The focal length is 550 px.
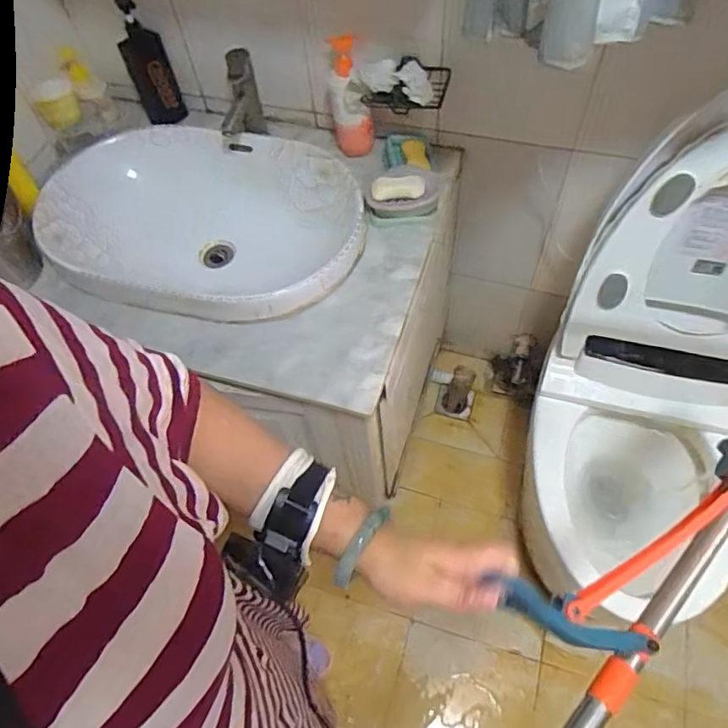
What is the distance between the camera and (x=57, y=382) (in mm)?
293

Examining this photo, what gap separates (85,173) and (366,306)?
0.62 metres

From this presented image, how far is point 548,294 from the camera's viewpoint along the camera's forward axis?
1320mm

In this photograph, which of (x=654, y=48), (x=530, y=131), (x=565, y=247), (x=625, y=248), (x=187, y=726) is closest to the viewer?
(x=187, y=726)

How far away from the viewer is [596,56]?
0.83 m

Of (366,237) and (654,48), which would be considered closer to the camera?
(654,48)

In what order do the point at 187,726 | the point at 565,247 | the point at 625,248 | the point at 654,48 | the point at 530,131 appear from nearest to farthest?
1. the point at 187,726
2. the point at 654,48
3. the point at 625,248
4. the point at 530,131
5. the point at 565,247

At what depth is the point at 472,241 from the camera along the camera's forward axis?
4.195 ft

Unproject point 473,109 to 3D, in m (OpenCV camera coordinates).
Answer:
(0.198, -0.460, 1.004)

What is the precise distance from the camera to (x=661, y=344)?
3.313ft

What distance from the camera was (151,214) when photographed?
3.524 feet

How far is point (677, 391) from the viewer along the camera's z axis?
1067mm

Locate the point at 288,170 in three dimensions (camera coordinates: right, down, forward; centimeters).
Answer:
(-14.5, -36.9, 105.8)

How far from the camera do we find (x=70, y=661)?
0.26 meters

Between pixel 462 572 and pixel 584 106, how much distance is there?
2.695 feet

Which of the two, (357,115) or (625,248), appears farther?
(357,115)

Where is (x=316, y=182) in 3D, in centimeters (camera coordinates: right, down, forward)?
(-8.9, -33.8, 103.4)

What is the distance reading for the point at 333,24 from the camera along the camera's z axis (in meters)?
0.93

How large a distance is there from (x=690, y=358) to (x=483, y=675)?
83.2 cm

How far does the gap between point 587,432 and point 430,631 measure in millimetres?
602

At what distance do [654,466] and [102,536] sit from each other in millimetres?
1137

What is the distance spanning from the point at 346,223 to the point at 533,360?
0.78 m
